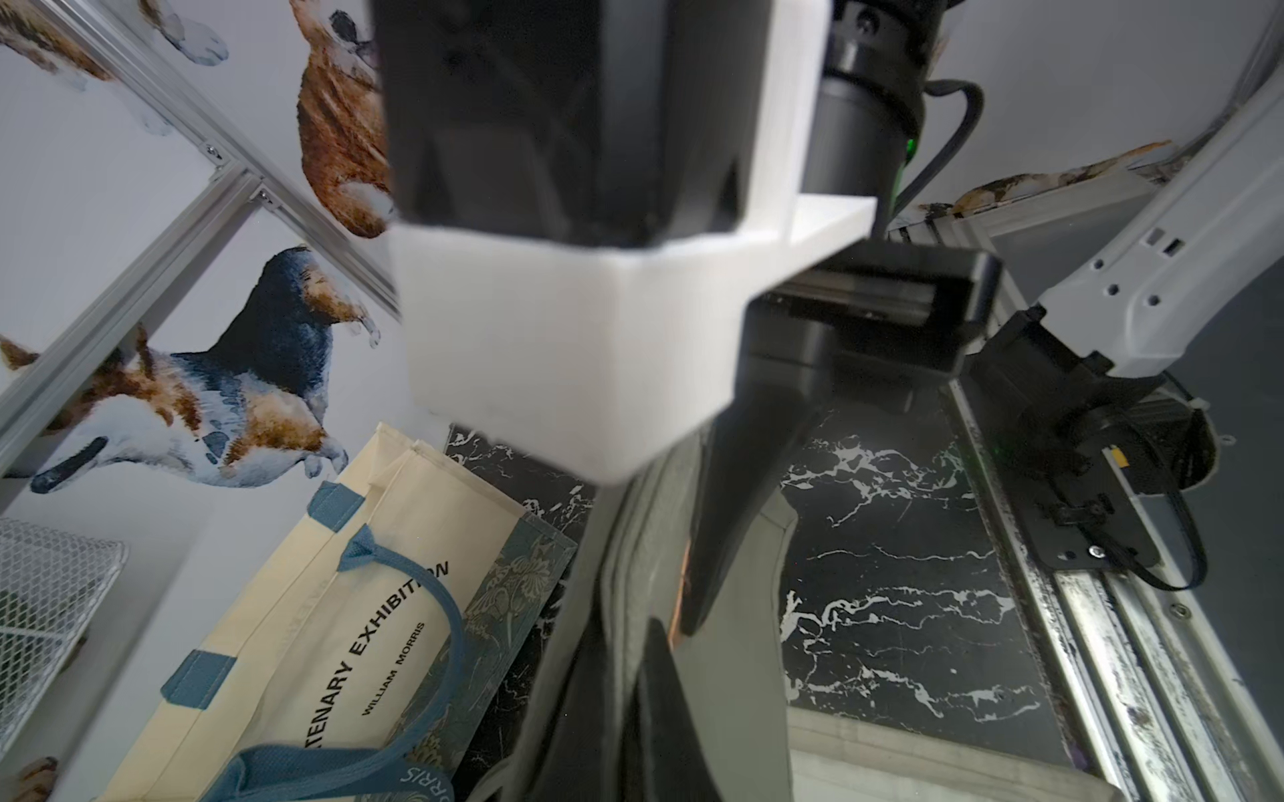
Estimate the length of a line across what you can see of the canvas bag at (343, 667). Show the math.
Actual size ≈ 25.9 cm
Edge pixels: (233, 604), (467, 739)
Apparent size = √((467 − 233)² + (739 − 604)²) = 270 px
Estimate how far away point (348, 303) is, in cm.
67.9
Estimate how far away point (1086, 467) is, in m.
0.371
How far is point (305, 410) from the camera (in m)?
0.599
